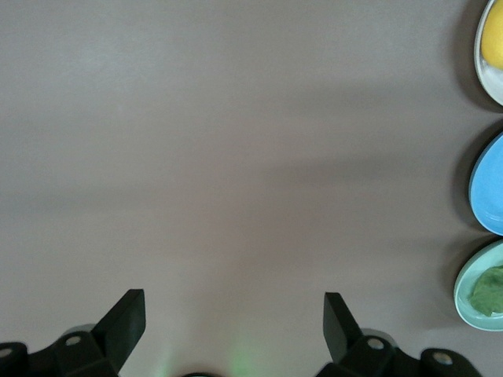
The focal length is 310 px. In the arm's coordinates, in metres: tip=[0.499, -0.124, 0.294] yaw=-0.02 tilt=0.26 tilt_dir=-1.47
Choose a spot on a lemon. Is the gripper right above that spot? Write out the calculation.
Lemon: pixel (490, 51)
Where the gripper would land: (239, 166)
Gap right in the picture ≈ 0.302 m
Gap up in the picture ≈ 0.145 m
Picture right, in the arm's axes = (cos(yaw), sin(yaw)) = (cos(-0.02), sin(-0.02)) = (1.000, -0.020)
Picture up, in the arm's axes = (-sin(yaw), cos(yaw)) = (0.020, 1.000)
Move = gap right · picture right + gap up · picture up = 0.302 · (1.000, -0.020) + 0.145 · (0.020, 1.000) = (0.305, 0.139) m
Target = tip + move = (0.499, -0.124) + (0.305, 0.139) = (0.804, 0.015) m
Distance to move = √(0.305² + 0.139²) = 0.335 m
Lined up (within 0.02 m)? 0.335 ≥ 0.02, so no
